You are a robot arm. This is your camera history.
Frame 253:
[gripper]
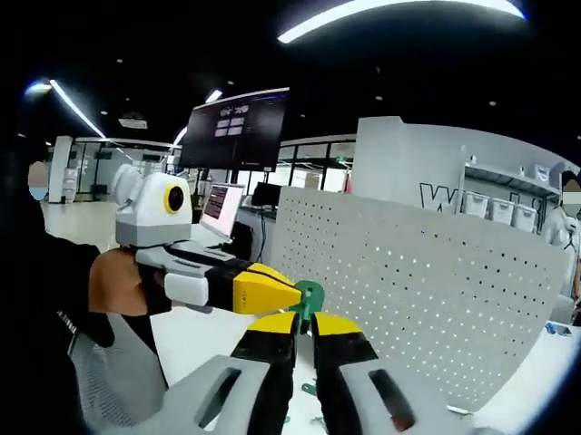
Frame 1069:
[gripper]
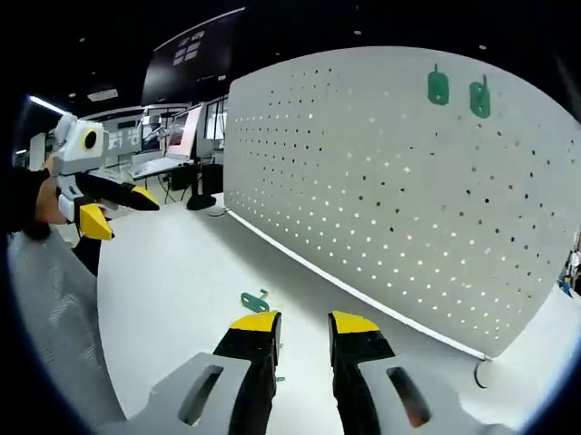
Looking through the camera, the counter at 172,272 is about twenty-seven centimetres away.
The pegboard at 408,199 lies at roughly twenty centimetres from the camera.
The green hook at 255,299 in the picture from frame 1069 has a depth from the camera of twenty-three centimetres.
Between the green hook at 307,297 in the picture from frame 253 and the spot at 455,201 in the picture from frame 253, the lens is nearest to the green hook at 307,297 in the picture from frame 253.
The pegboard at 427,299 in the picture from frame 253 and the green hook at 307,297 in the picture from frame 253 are twenty-five centimetres apart.
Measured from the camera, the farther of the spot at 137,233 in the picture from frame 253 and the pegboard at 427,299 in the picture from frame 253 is the pegboard at 427,299 in the picture from frame 253.
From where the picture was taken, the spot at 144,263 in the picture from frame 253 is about eleven centimetres away.
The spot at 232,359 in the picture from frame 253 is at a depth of five centimetres.
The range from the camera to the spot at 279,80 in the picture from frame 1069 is twenty-eight centimetres.
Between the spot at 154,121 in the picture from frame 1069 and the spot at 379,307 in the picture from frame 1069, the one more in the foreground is the spot at 379,307 in the picture from frame 1069.
